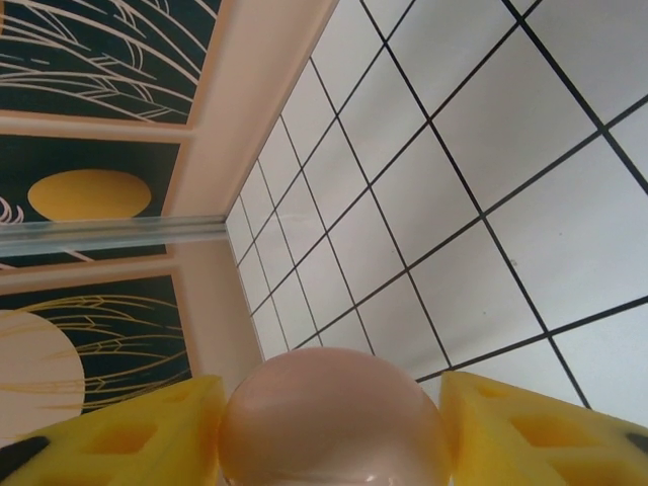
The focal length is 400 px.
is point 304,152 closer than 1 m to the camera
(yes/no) Yes.
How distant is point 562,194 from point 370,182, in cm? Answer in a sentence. Point 562,194 lies at a distance from point 370,182 of about 19.9 cm.
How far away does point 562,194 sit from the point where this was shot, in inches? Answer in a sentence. From where the picture was taken, point 562,194 is about 10.5 in away.
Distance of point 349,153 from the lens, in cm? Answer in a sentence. Point 349,153 has a depth from the camera of 45.3 cm.
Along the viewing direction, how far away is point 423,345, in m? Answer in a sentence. Point 423,345 has a depth from the camera of 0.386 m.
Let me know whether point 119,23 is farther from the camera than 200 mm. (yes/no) Yes.
